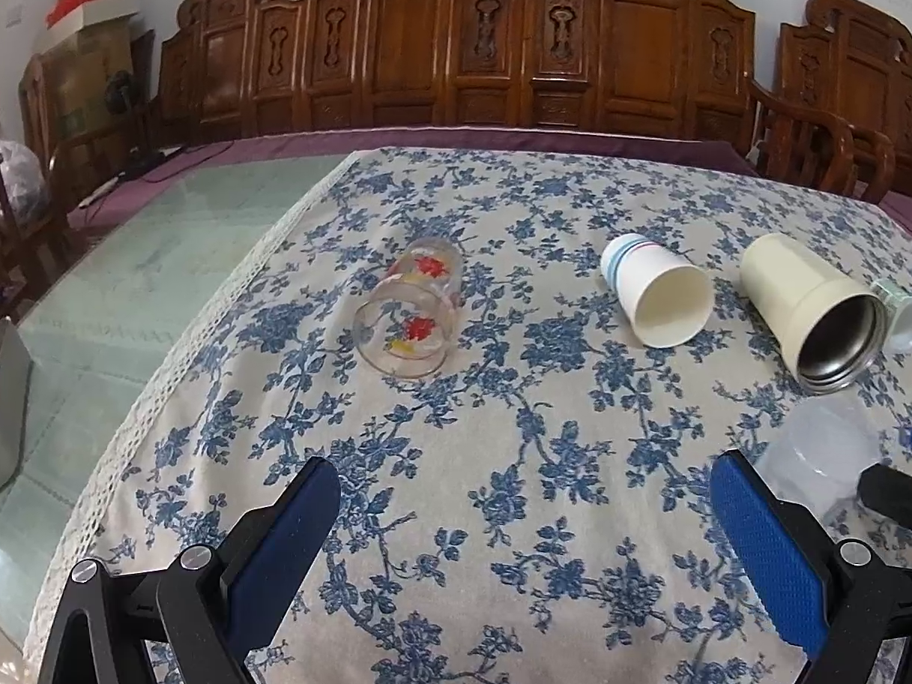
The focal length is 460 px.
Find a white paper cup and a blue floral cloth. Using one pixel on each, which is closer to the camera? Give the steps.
White paper cup: pixel (666, 297), depth: about 33.0 cm
Blue floral cloth: pixel (524, 601), depth: about 19.6 cm
Depths: 19.6 < 33.0
Closer to the camera: blue floral cloth
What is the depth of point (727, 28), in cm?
109.5
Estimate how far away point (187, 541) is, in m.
0.191
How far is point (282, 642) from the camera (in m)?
0.164
